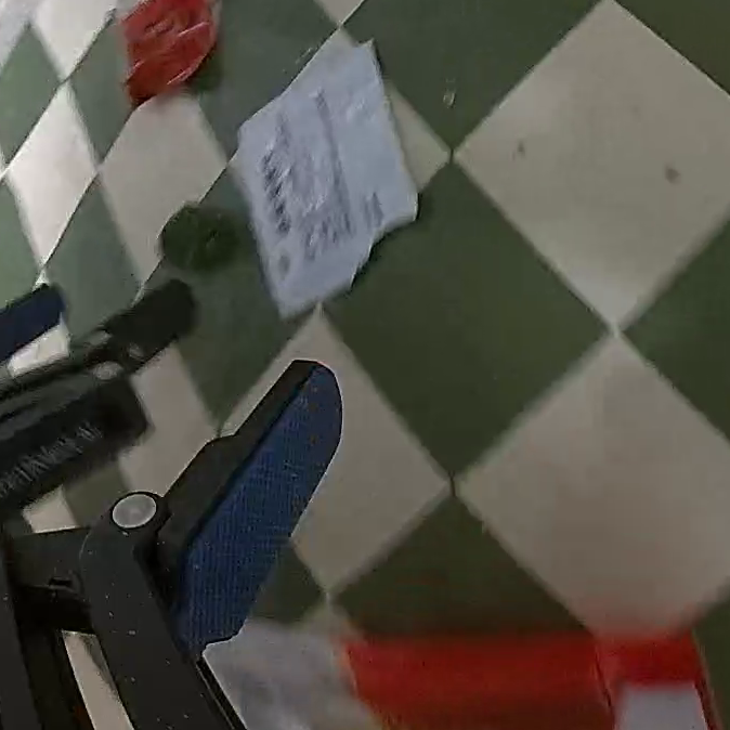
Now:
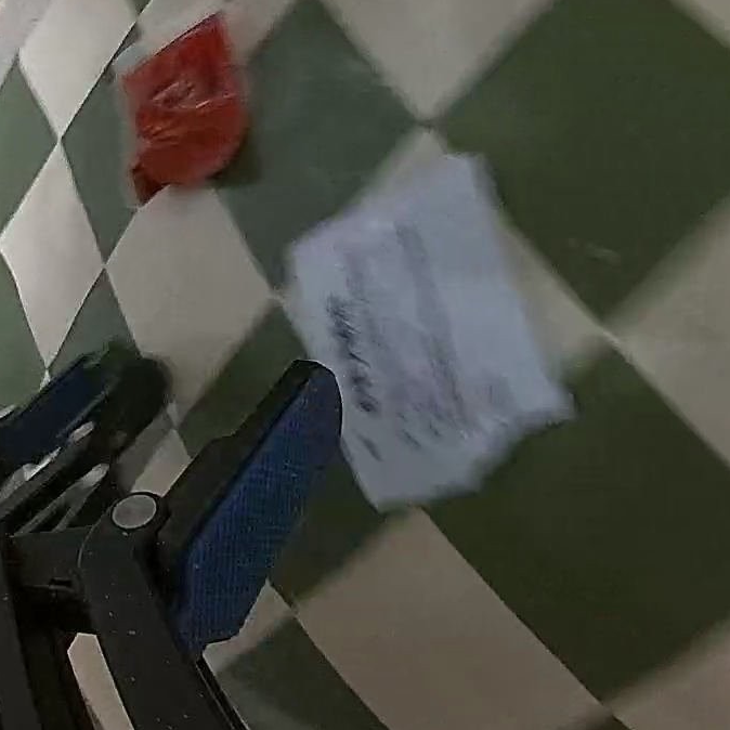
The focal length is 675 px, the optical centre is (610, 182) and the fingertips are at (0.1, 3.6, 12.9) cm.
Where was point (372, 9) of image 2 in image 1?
out of view
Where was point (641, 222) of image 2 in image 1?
[485, 81]
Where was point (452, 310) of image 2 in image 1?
[346, 152]
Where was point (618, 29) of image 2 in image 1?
out of view
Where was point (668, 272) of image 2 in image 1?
[503, 113]
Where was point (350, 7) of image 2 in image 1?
out of view
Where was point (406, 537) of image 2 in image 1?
[306, 339]
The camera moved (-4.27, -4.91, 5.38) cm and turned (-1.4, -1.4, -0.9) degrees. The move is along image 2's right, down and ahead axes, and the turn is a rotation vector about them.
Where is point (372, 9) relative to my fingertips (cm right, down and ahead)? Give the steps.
Match in image 1: out of view, so can't triangulate
Estimated depth ≈ 19.8 cm
Right of the camera ≈ -7.5 cm
Down from the camera ≈ -5.4 cm
Offset = (right, down, depth) - fingertips = (-7.5, -5.4, 19.8) - (0.1, 3.6, 12.9) = (-7.6, -9.0, 6.9) cm
Would the fingertips close on that exact spot? no
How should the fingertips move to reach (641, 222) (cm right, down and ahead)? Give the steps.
Match in image 1: (485, 81)
Lens distortion: small
Corrected for the turn = (485, 81) rotated by (1.4, 1.4, 0.9) degrees = (503, 63)
Parallax in y = 63 - 222 = -159 px
Pixels from centre = 63 - 182 = -119 px
Depth = (focal length * move down - pixels from centre * move ahead) / parallax = (675 * (-4.91) - (-119) * 5.38) / (-159) = (-3314.25 - (-640.22)) / (-159) = -2674.03 / (-159) = 16.8 cm
Right of the camera = (x - centre x) * depth / focal length = (641 - 610) * 16.8 / 675 = 0.8 cm
Down from the camera = (y - centre y) * depth / focal length = (222 - 182) * 16.8 / 675 = 1.0 cm
Offset = (right, down, depth) - fingertips = (0.8, 1.0, 16.8) - (0.1, 3.6, 12.9) = (0.7, -2.6, 3.9) cm
Would the fingertips close on that exact spot? no
